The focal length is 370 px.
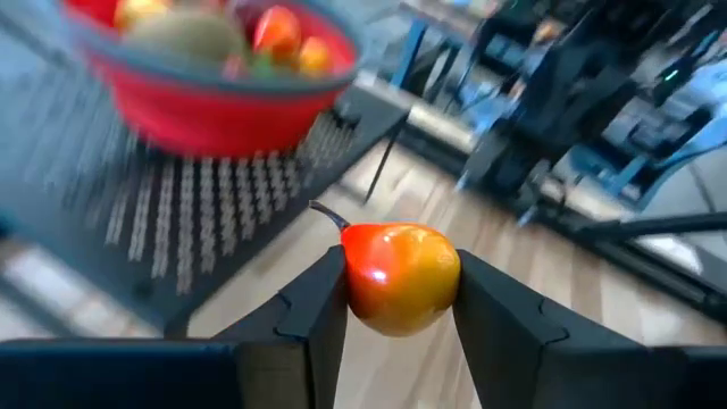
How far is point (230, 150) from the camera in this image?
0.229 metres

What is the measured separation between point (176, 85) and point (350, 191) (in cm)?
32.0

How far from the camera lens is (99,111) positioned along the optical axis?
25.0 centimetres

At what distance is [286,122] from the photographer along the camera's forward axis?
0.224 metres

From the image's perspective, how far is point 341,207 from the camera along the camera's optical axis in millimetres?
458

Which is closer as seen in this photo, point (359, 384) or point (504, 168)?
point (359, 384)

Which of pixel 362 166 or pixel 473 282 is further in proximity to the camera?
pixel 362 166

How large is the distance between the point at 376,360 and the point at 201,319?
0.506ft

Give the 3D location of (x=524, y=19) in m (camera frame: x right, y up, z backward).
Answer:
(0.135, 0.160, -0.311)

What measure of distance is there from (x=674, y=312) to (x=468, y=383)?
37.0 cm

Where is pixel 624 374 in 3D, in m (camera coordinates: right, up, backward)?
(0.031, -0.020, -0.043)

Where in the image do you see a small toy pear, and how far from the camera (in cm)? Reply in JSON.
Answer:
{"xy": [400, 276], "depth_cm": 8.2}

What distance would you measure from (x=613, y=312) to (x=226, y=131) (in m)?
0.505

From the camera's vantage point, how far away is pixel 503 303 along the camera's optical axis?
7.2cm

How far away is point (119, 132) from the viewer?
24.2 cm

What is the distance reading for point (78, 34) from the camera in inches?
6.49

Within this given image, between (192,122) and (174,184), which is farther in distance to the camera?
(174,184)

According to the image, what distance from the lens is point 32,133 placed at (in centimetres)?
21.9
